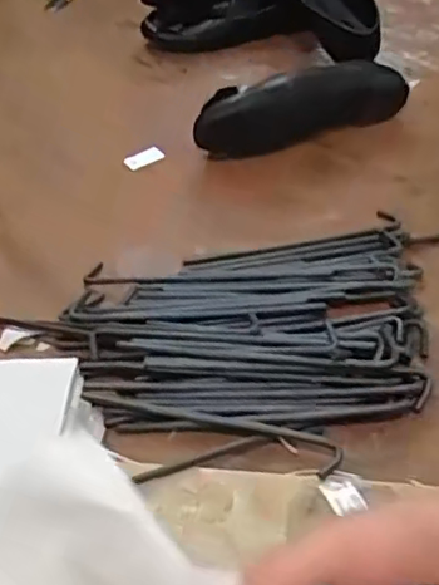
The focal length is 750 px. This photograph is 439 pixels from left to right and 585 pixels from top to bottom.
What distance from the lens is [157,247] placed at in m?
0.70

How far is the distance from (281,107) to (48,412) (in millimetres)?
402

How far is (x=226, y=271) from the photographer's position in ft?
2.12

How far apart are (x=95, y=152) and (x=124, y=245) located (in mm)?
185

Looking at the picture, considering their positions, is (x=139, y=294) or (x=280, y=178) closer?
(x=139, y=294)

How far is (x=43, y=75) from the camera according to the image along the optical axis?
35.72 inches

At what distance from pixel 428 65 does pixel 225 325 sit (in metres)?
0.48

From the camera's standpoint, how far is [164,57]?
0.92 m

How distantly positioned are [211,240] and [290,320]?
0.15 meters

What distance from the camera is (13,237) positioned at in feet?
2.39

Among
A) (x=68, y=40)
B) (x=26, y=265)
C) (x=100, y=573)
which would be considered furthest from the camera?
(x=68, y=40)

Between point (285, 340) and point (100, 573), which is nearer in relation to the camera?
point (100, 573)

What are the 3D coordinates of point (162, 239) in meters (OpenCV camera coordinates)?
(-0.053, -0.050, 0.704)

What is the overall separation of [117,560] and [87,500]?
0.083ft

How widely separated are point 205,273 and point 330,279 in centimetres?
10.7

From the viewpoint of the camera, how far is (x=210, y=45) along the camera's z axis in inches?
36.49

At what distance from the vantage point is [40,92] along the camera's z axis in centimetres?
88.8

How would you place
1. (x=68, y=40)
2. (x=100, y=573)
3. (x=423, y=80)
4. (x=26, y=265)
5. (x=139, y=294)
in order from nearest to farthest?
(x=100, y=573) < (x=139, y=294) < (x=26, y=265) < (x=423, y=80) < (x=68, y=40)

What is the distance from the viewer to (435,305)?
603mm

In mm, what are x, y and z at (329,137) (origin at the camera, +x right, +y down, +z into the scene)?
(115, -163, 778)

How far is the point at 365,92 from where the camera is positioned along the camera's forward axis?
0.76 m

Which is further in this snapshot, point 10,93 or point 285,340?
point 10,93

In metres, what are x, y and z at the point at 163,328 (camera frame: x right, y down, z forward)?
(-0.043, 0.027, 0.593)
